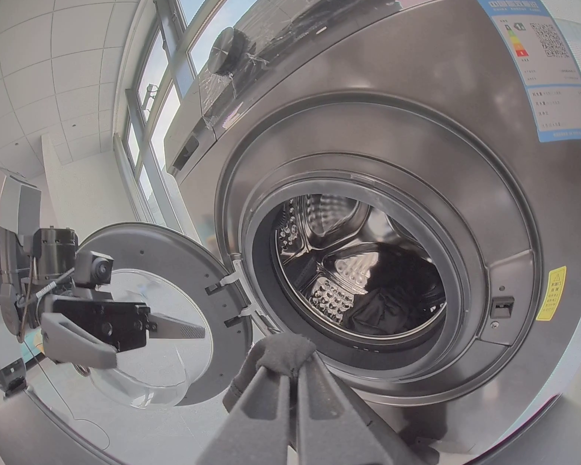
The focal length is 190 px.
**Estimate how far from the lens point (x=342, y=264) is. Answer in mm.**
565 mm

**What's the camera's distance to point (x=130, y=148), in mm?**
2660 mm

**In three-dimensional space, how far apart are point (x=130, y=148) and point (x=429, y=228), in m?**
4.147 m

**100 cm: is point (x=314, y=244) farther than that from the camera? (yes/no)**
No

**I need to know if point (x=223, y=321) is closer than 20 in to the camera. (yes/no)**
Yes

